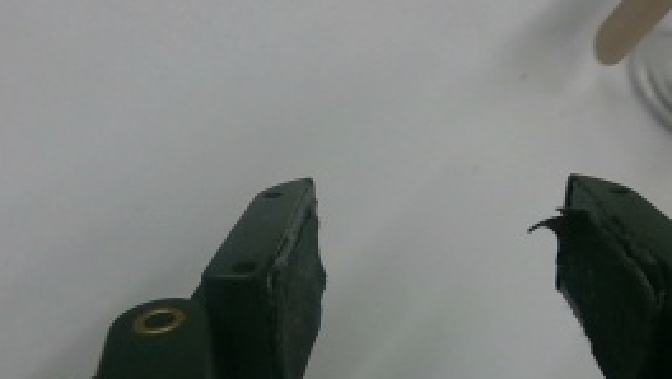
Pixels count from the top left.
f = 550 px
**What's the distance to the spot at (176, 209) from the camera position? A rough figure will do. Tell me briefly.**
Depth: 18 cm.

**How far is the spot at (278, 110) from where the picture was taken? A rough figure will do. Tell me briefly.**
The camera is 20 cm from the spot at (278, 110).

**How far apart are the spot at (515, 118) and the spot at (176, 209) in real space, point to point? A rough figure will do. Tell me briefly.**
Somewhere around 13 cm.

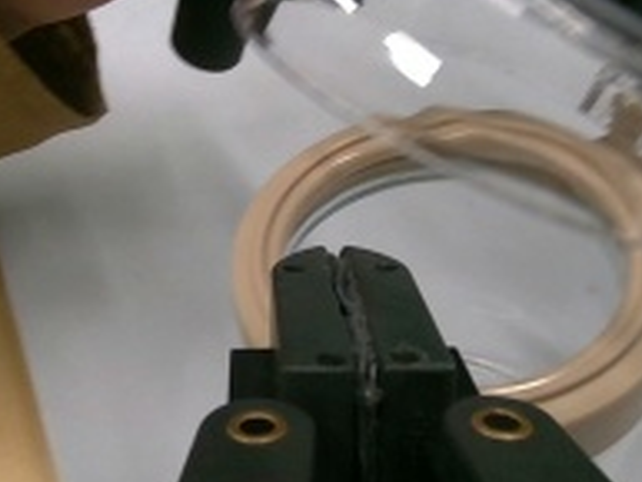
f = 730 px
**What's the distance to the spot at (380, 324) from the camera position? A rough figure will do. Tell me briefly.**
Depth: 9 cm.

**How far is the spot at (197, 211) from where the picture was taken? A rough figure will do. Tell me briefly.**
The camera is 28 cm from the spot at (197, 211).

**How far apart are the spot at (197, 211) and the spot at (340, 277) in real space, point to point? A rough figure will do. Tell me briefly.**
Somewhere around 18 cm.

